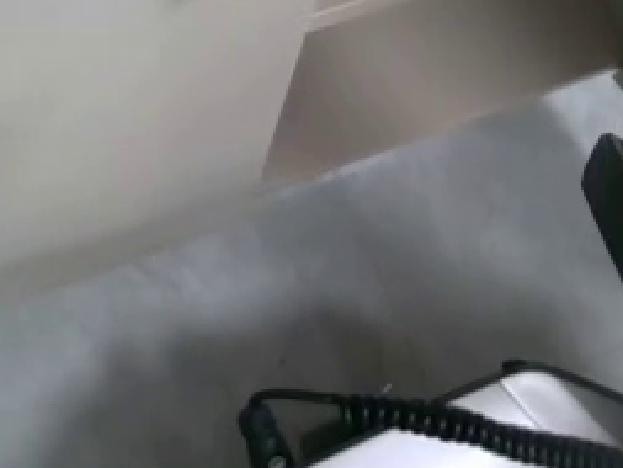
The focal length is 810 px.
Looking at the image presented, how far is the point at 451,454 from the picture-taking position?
537mm

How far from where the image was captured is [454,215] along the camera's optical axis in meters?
0.85

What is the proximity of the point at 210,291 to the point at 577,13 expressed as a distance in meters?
0.45

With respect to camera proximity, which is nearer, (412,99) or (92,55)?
(92,55)

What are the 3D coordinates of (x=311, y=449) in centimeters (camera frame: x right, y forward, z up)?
(-0.1, 55.1, -14.6)

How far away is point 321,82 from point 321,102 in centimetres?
1.9

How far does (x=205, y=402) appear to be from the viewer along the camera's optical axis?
0.76 metres

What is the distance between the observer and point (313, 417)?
1.828 feet

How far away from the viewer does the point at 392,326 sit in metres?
0.81

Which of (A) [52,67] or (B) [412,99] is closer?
(A) [52,67]

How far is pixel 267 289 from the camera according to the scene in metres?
0.79

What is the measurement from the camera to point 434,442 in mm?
537

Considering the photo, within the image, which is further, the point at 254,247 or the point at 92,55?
the point at 254,247

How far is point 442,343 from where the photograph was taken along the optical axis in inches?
32.09

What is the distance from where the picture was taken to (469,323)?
0.82 metres

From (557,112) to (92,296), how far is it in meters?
0.54

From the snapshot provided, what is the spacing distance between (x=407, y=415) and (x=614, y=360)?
394mm

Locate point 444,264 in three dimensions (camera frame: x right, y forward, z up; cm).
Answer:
(13.3, 83.4, -3.1)

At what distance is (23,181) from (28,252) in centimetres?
13.9

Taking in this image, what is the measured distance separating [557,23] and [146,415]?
0.54 m

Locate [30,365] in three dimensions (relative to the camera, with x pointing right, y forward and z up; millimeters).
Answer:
(-262, 728, -123)
